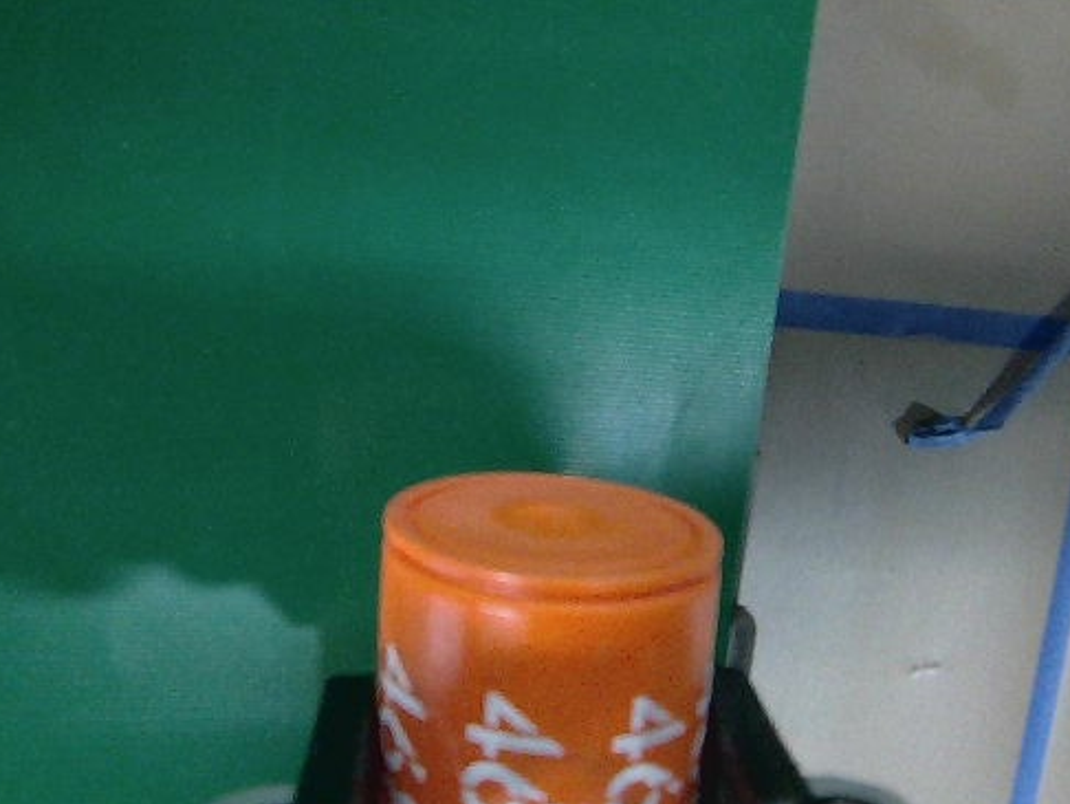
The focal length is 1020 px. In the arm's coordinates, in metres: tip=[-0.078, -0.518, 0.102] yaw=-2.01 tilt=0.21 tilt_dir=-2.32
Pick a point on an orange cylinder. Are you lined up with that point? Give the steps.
Orange cylinder: at (549, 602)
Where the gripper would land: (542, 720)
Offset right in the image ≈ -0.008 m
Offset up in the image ≈ 0.033 m
Image right, in the arm's axes = (cos(yaw), sin(yaw)) = (cos(-2.01), sin(-2.01)) = (-0.425, -0.905)
Image up, in the arm's axes = (-sin(yaw), cos(yaw)) = (0.905, -0.425)
Move = offset right · image right + offset up · image up = -0.008 · (-0.425, -0.905) + 0.033 · (0.905, -0.425) = (0.033, -0.007) m
New position = tip + move = (-0.078, -0.518) + (0.033, -0.007) = (-0.045, -0.525) m
Distance to move = √(0.033² + (-0.007)²) = 0.034 m
Lined up (within 0.02 m)? 0.034 ≥ 0.02, so no
